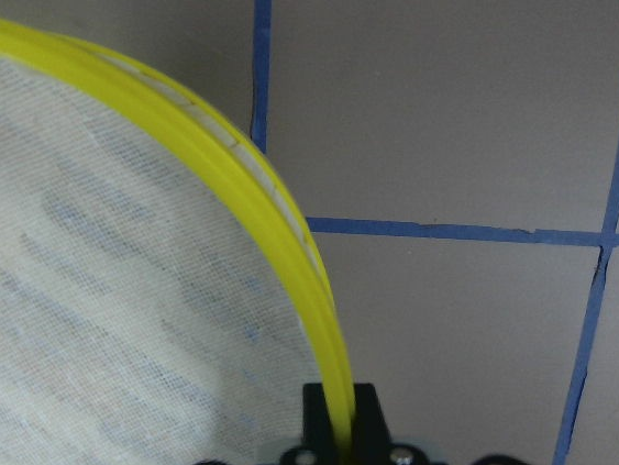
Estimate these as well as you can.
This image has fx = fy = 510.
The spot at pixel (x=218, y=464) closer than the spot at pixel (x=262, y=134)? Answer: Yes.
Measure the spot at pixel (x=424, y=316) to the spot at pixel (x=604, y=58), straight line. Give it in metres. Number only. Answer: 0.198
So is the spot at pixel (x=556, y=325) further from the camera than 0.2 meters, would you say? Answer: Yes.
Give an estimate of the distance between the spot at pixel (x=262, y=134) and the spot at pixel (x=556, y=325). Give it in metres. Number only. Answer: 0.243
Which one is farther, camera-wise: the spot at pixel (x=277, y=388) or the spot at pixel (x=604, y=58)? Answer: spot at pixel (x=604, y=58)
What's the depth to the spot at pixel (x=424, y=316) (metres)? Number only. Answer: 0.353
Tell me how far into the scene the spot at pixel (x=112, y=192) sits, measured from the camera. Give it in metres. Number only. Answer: 0.150
